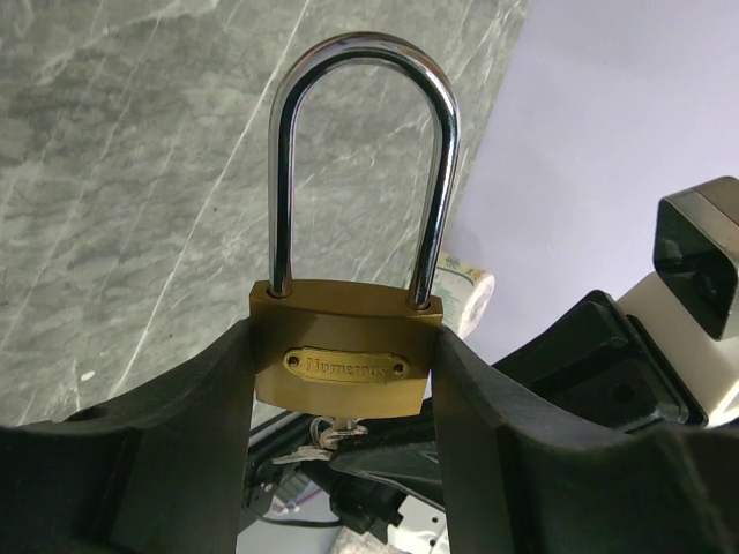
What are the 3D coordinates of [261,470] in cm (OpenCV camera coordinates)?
(-11.6, 20.8, 49.1)

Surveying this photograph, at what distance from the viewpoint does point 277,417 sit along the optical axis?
49.4 centimetres

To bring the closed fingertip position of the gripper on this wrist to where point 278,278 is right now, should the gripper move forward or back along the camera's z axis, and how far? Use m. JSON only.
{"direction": "back", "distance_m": 0.021}

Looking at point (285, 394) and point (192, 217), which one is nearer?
point (285, 394)

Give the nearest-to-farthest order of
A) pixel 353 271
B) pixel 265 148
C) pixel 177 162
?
pixel 177 162
pixel 265 148
pixel 353 271

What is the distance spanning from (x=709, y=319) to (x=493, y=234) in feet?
1.790

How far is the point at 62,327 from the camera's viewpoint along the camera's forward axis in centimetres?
24.9

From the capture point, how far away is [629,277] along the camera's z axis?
604mm

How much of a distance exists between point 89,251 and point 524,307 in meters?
0.593

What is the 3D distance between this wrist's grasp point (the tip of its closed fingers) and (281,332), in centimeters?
2.6

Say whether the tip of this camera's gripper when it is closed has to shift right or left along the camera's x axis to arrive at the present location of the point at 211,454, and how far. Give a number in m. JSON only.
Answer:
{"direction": "left", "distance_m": 0.026}

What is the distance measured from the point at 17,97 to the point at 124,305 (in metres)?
0.126

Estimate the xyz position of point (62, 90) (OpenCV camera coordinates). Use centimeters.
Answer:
(-13.8, -8.6, 20.2)

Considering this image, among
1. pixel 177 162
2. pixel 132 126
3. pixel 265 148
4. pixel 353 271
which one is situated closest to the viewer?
pixel 132 126

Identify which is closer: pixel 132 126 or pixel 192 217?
pixel 132 126

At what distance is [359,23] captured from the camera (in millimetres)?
337

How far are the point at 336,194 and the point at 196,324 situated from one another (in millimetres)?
165

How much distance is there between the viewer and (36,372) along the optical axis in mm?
248

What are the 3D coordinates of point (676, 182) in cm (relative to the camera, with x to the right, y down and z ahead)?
(38.4, -12.1, 55.7)

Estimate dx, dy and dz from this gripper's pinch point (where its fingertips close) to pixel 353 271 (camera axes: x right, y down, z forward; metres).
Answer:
(-0.009, -0.026, 0.342)

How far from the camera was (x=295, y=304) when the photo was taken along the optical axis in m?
0.129

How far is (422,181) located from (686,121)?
33.0 centimetres

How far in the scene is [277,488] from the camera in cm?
54.5

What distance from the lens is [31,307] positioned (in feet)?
0.759

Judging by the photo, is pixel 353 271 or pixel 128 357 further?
pixel 353 271

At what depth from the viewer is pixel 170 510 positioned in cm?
7.3

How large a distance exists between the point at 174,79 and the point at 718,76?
0.594 metres
